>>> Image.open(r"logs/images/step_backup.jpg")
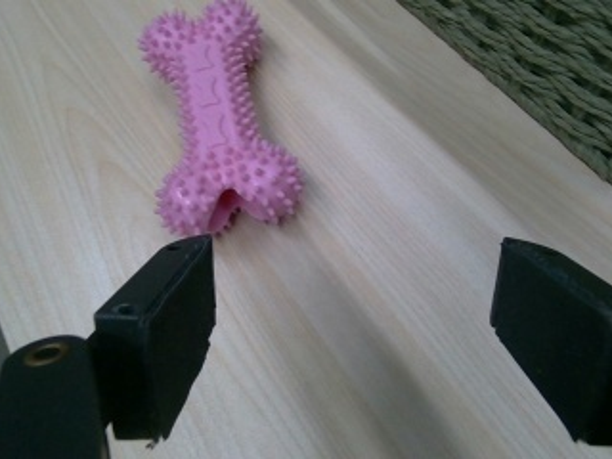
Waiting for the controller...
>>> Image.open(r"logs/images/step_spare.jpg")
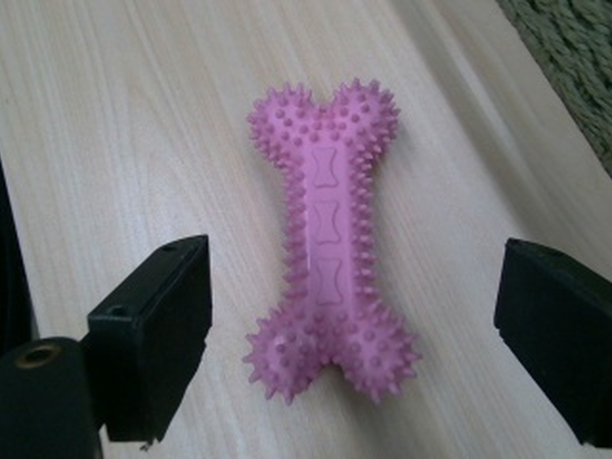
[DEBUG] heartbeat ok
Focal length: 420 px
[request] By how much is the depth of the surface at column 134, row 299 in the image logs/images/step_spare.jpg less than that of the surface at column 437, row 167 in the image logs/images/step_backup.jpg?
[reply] 10.9 centimetres.
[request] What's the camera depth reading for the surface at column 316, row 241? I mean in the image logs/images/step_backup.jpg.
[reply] 17.4 centimetres.
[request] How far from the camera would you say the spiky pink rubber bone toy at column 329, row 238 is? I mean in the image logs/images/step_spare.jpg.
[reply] 14.3 centimetres.
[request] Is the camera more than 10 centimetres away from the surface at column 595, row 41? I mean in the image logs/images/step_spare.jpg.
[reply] Yes.
